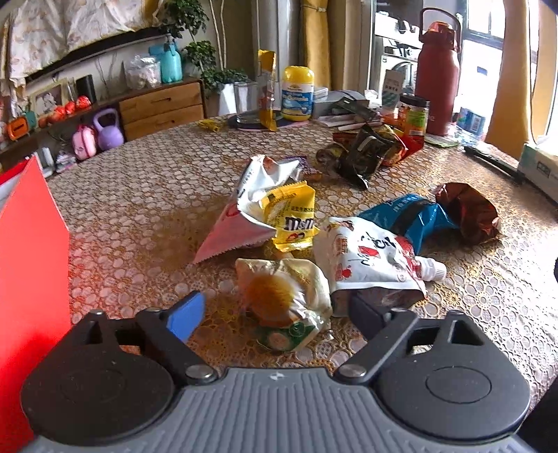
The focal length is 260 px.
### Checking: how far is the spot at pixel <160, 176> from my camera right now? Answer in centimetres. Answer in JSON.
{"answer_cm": 31.6}

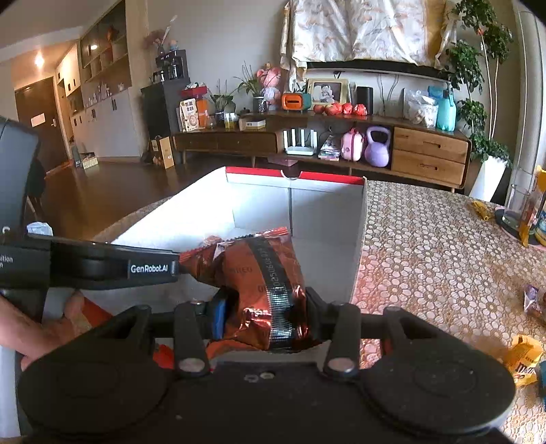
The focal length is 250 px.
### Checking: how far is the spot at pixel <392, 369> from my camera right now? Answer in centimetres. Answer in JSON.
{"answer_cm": 5.1}

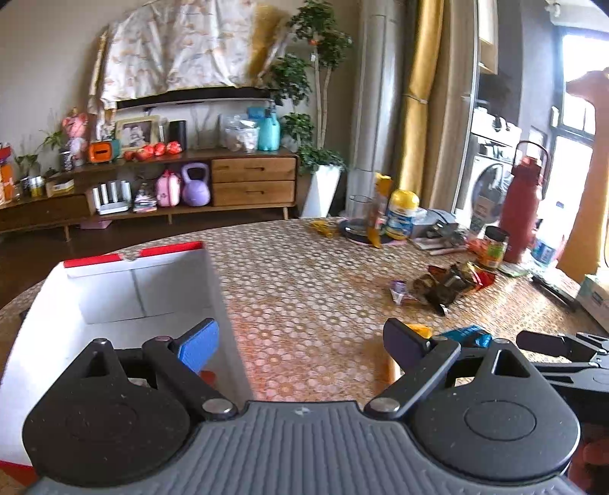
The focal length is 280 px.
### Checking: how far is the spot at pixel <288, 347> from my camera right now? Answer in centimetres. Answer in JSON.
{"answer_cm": 32.8}

